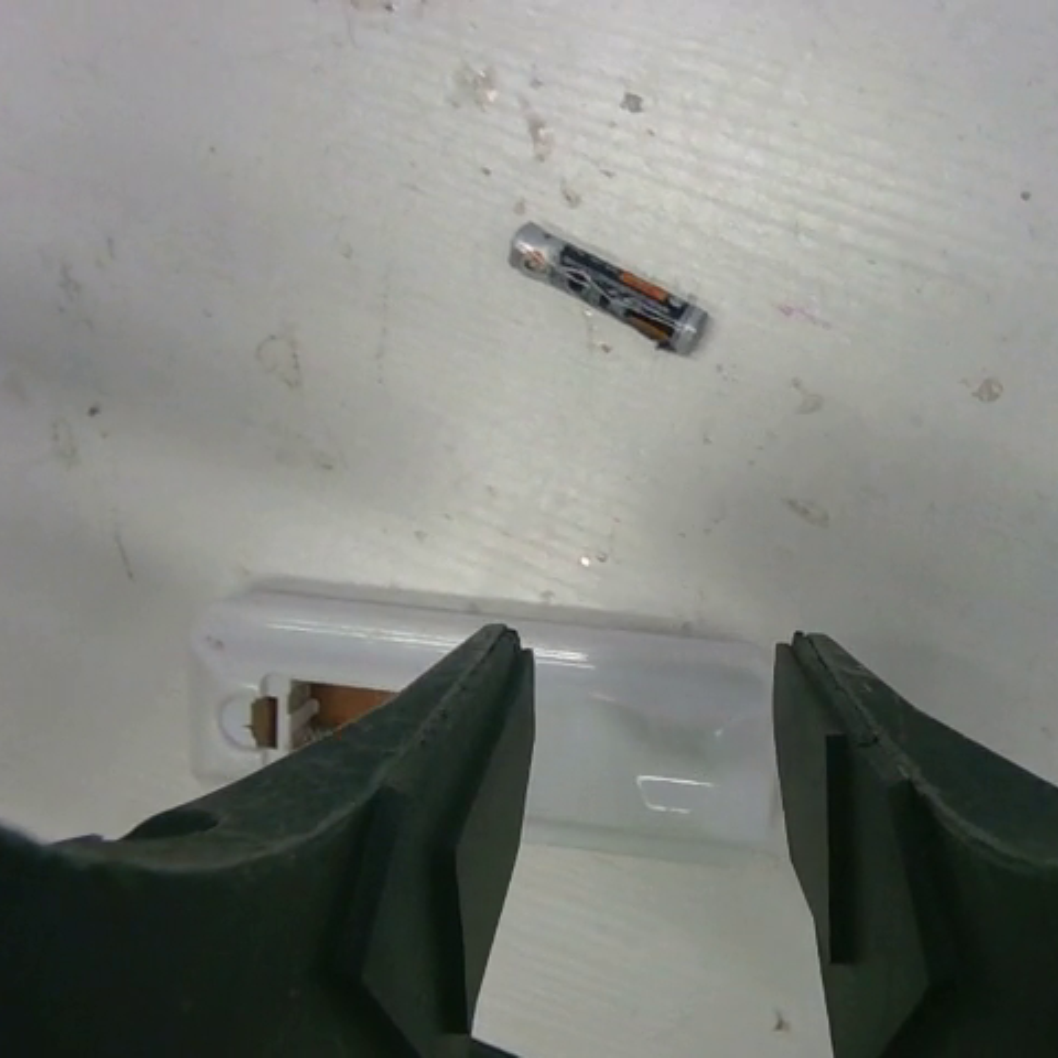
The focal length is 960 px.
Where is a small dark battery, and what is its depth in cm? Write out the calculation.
Position in the image: (633, 298)
Edges: (514, 237), (700, 338)
Span in the image = sqrt((700 - 514)**2 + (338 - 237)**2) = 212 px
Real span ~ 4.4 cm
Depth = focal length * real span / span in the image = 960 * 4.4 / 212 = 19.9 cm
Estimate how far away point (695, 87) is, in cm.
19.4
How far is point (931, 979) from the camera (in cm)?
6.6
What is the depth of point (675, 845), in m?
0.22
